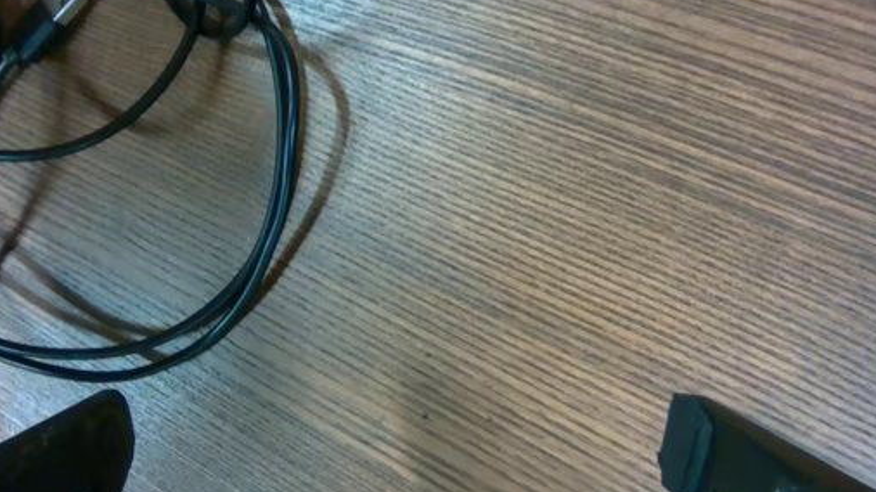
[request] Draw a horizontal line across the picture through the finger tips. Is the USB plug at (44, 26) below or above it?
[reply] above
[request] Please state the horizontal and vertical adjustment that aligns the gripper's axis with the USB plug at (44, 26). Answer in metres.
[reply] left 0.118 metres; up 0.052 metres
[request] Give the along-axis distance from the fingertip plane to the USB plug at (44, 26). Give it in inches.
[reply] roughly 4.6 inches
